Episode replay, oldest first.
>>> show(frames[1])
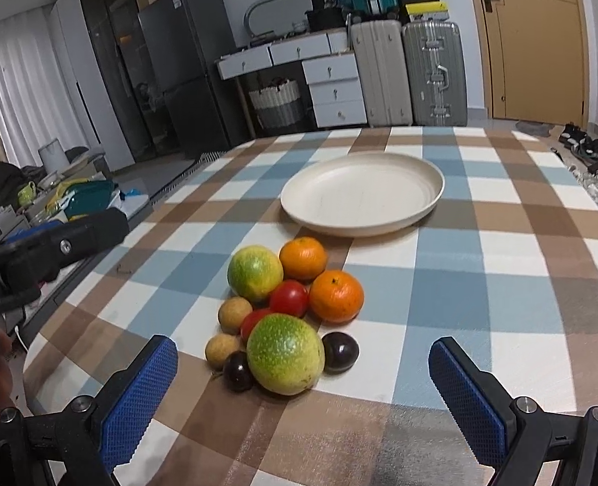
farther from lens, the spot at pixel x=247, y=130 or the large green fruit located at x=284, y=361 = The spot at pixel x=247, y=130.
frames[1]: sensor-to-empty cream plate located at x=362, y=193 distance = 38.5 centimetres.
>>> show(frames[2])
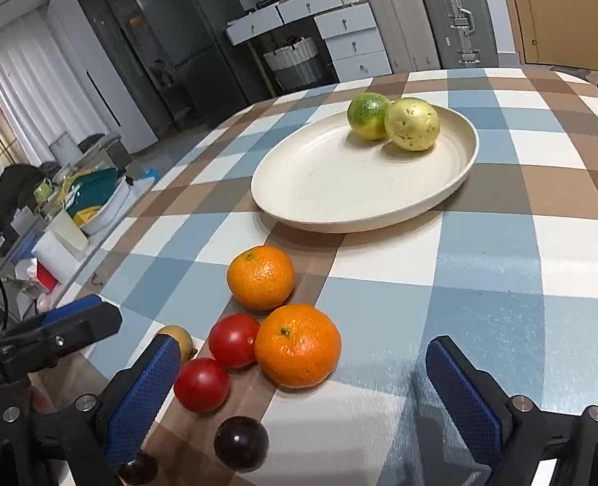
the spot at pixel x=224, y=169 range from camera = 39.7 centimetres.
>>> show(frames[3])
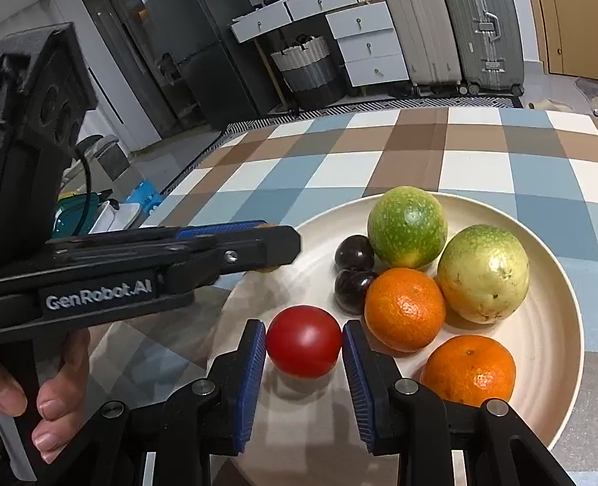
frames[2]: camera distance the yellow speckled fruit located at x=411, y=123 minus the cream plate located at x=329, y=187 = -3.9 centimetres.
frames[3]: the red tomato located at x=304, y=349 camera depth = 11.1 centimetres.
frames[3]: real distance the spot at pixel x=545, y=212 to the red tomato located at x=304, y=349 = 19.7 centimetres.
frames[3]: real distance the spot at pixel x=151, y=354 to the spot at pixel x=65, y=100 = 19.9 centimetres.
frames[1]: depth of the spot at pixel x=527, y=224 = 26.8 centimetres.
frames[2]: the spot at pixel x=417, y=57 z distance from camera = 149.7 centimetres.
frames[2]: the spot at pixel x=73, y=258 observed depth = 65.5 centimetres.
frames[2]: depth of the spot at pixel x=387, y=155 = 26.6 centimetres.
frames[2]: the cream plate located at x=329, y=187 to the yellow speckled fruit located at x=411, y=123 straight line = 8.9 centimetres.
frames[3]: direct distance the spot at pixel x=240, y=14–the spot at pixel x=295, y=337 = 248.3 centimetres.
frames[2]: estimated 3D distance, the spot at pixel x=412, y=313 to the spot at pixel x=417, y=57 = 188.6 centimetres.
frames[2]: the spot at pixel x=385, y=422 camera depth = 11.5 centimetres.
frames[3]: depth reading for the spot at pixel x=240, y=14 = 181.3 centimetres.
